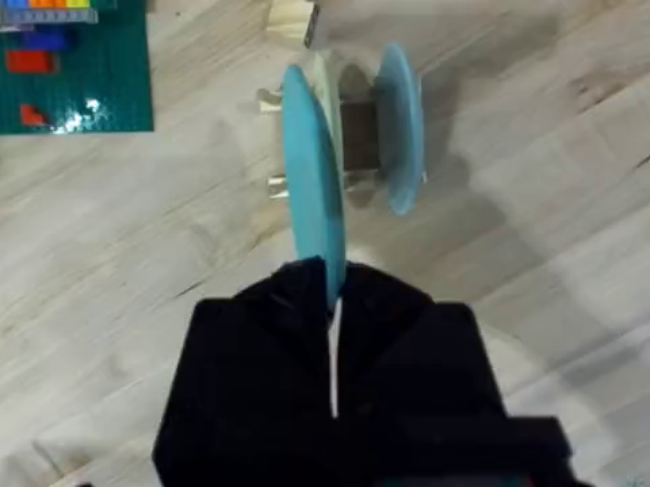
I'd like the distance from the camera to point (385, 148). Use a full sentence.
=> The picture puts point (385, 148) at a depth of 37.0 centimeters.
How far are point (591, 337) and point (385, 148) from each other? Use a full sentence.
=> The distance from point (591, 337) to point (385, 148) is 23.9 centimeters.
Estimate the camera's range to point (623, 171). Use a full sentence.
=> The depth of point (623, 171) is 39.1 centimeters.
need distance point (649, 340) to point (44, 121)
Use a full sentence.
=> The estimated distance from point (44, 121) to point (649, 340) is 54.0 centimeters.
